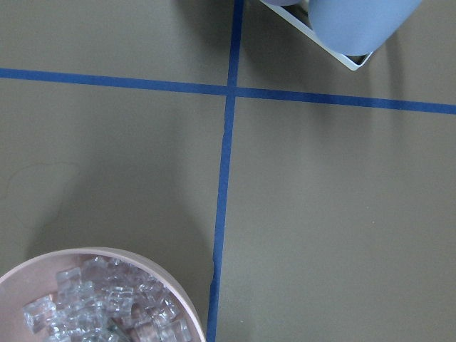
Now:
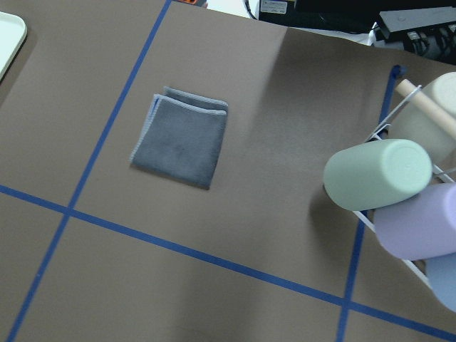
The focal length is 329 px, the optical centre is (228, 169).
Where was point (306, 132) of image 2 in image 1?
out of view
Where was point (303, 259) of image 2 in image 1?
[174, 52]
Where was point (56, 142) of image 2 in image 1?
out of view
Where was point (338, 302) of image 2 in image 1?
[221, 92]
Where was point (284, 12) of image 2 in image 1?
out of view
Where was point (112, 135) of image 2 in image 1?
out of view
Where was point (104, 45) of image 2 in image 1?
out of view
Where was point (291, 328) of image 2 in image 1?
[174, 133]
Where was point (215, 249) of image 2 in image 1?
[64, 65]
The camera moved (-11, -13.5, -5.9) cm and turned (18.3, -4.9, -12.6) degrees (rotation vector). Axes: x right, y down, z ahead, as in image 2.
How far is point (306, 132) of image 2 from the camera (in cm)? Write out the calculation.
Match in image 1: out of view, so can't triangulate
Depth ≈ 49.6 cm
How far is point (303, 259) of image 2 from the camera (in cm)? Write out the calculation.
Match in image 1: (174, 52)
Lens distortion: small
Corrected for the turn = (174, 52) rotated by (-18.3, 4.9, 12.6) degrees = (219, 156)
Disparity in y = 156 - 259 = -103 px
Pixels from centre = 156 - 169 = -13 px
Depth = (focal length * move down - pixels from centre * move ahead) / disparity = (329 * (-13.5) - (-13) * (-5.9)) / (-103) = (-4441.5 - 76.7) / (-103) = -4518.2 / (-103) = 43.9 cm
